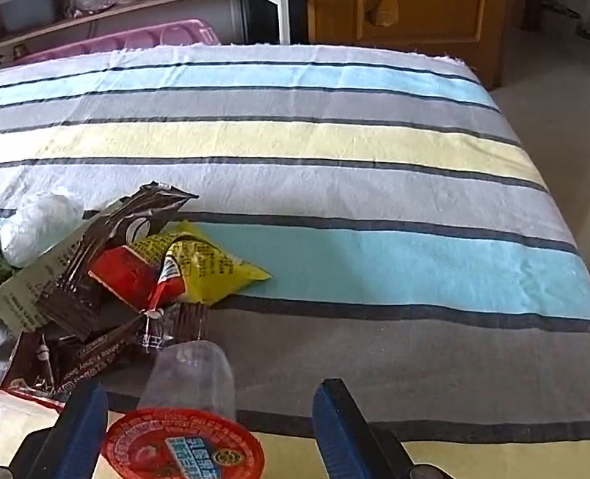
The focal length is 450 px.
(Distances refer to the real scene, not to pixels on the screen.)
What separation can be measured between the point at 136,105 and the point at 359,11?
1.06 metres

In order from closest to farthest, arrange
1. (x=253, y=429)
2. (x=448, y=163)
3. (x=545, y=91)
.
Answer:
(x=253, y=429), (x=448, y=163), (x=545, y=91)

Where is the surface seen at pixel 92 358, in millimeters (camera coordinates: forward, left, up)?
(144, 70, -42)

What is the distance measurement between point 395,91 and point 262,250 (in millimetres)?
198

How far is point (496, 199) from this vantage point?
23.8 cm

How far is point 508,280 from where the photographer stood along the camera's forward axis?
0.19m

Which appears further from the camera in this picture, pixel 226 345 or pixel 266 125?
pixel 266 125

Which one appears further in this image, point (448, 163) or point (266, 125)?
point (266, 125)

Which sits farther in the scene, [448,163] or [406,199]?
[448,163]

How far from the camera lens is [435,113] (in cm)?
30.8

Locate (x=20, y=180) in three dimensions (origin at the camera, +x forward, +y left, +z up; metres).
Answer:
(0.247, 0.171, 0.041)

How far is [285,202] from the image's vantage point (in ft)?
0.75

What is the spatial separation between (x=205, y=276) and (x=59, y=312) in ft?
0.20

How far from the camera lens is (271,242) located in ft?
0.68

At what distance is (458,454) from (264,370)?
0.08m

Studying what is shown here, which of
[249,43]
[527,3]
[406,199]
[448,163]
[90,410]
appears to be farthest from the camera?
[527,3]

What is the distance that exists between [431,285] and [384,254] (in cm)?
2.6

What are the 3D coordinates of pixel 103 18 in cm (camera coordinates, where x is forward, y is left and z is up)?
(106.2, 49.6, 62.6)

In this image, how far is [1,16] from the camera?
0.92m

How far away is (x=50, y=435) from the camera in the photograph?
0.08m

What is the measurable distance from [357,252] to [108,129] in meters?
0.19

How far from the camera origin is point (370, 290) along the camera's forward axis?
188mm

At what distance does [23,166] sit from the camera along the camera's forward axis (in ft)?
0.84
